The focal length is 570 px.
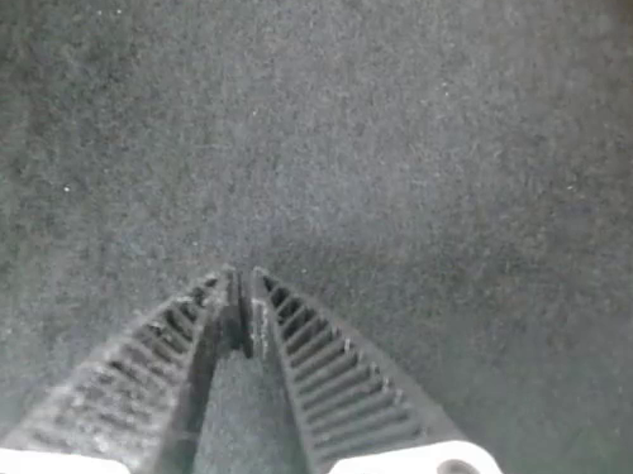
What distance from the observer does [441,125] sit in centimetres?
14.2

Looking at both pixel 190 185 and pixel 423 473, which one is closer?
pixel 423 473

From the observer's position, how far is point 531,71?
0.474ft

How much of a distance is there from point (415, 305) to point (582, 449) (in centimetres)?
5.1

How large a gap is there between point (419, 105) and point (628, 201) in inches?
2.21

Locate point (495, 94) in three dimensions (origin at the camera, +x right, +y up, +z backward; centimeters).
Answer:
(4.4, 3.5, -14.4)

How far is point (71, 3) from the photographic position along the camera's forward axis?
5.28 inches

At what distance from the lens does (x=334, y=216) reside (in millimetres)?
139

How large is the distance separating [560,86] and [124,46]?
10.7cm

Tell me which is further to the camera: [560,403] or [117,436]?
[560,403]

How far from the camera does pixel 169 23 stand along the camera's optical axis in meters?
0.136

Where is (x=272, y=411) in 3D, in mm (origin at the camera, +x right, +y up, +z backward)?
(-10, -41, -138)

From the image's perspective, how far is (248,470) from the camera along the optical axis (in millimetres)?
137

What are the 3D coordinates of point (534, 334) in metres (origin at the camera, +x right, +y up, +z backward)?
(0.052, -0.023, -0.143)

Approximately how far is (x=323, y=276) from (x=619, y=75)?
89mm

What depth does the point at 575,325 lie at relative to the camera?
0.473ft

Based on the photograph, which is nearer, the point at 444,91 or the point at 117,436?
the point at 117,436

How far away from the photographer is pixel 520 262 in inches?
5.65

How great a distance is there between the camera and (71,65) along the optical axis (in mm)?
134

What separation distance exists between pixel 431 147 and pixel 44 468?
106 mm
